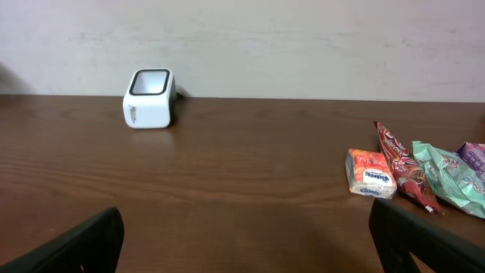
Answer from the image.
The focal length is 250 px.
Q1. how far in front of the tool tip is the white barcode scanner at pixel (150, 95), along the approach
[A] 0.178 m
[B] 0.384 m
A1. B

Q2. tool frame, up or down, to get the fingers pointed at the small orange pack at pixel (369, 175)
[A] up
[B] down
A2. B

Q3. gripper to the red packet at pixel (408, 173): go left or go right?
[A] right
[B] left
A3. A

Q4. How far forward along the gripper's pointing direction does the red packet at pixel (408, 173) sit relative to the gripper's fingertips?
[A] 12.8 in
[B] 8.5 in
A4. B

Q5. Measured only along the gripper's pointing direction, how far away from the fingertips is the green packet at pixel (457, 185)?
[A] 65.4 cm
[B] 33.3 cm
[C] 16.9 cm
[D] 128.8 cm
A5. C

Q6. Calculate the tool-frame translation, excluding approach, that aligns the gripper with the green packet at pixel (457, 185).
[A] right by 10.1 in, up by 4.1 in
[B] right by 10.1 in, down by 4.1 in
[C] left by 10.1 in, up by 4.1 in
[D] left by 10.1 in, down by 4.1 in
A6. B

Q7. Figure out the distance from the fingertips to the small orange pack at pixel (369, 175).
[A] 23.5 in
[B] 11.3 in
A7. B

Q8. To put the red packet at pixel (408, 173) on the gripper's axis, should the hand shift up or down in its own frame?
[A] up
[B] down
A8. B

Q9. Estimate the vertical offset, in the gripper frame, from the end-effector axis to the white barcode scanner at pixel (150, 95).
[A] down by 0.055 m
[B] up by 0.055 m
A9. A

